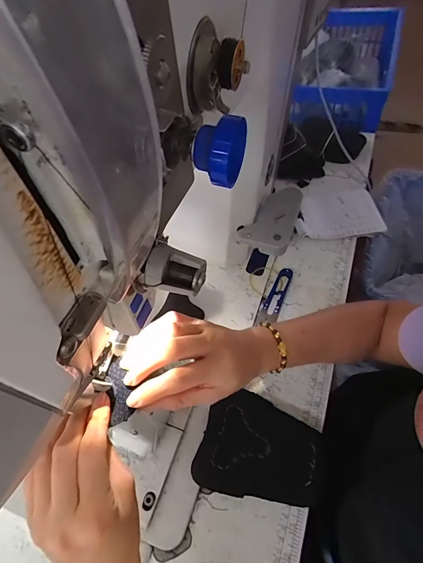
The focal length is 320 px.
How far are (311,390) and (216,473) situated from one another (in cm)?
15.0

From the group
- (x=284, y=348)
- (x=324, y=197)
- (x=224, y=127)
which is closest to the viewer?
(x=224, y=127)

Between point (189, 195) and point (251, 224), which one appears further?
point (251, 224)

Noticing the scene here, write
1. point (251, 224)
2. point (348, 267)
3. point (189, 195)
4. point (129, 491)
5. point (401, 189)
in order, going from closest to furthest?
1. point (129, 491)
2. point (189, 195)
3. point (251, 224)
4. point (348, 267)
5. point (401, 189)

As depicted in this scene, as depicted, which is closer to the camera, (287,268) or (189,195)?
(189,195)

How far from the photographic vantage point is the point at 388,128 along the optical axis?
1.540m

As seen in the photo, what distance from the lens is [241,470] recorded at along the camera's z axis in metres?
0.353

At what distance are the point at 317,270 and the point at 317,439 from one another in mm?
241

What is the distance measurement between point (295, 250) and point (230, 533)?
0.385 m

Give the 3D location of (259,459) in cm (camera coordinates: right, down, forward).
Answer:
(5.3, 19.5, 35.5)

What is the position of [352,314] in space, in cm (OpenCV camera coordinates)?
(17.4, 4.1, 40.2)

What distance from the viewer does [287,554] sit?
1.067ft

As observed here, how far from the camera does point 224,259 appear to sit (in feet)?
1.644

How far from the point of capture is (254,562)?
12.81 inches

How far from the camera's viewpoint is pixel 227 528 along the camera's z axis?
1.126 ft

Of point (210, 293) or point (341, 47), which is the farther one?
point (341, 47)

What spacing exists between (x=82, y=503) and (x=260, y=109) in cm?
34.8

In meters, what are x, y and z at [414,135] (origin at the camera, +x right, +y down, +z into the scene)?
(0.984, -0.707, 1.574)

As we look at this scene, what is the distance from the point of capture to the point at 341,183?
587 mm

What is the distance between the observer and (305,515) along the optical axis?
340 millimetres

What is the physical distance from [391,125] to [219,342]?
175.2 cm

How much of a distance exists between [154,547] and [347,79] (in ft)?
5.050

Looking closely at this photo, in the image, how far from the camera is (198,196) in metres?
0.402
